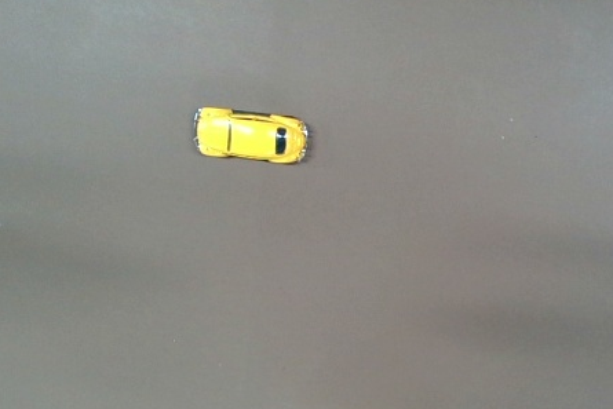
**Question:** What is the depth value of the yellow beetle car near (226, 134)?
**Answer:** Roughly 51.1 centimetres.

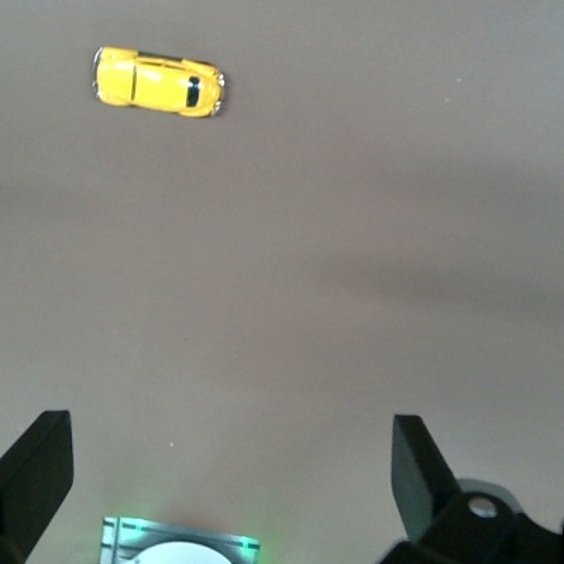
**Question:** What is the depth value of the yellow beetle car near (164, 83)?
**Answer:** Roughly 44.9 centimetres.

